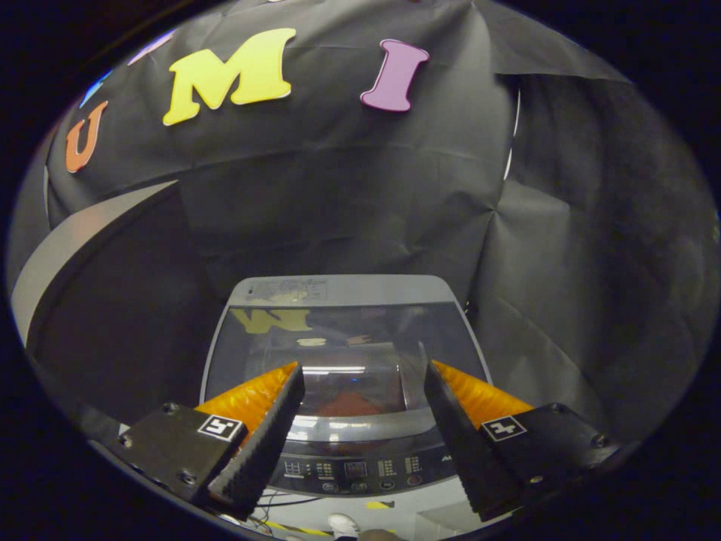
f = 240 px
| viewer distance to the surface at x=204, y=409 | 7.4 centimetres. |
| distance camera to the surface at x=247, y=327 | 31.2 centimetres. |
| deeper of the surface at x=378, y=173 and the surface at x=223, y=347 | The surface at x=378, y=173. |
